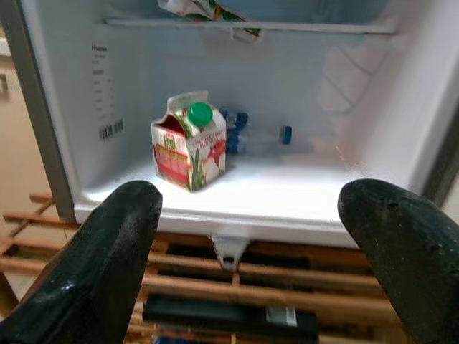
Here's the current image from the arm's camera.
### What's the camera's distance to the wooden slatted rack at column 330, row 283? Roughly is fine. Say it as you would aloud.
twelve inches

### How wide does the hand have to open to take the carton at column 188, row 150? Roughly is fine. Say it as you would aloud.
four inches

### If I drew a straight line from the carton at column 188, row 150 to the wooden slatted rack at column 330, row 283, how long would it be? Roughly is fine. Say it as you would aloud.
eight inches

### How far from the camera would you say the carton at column 188, row 150 is? Roughly is fine. Say it as you would aloud.
thirteen inches

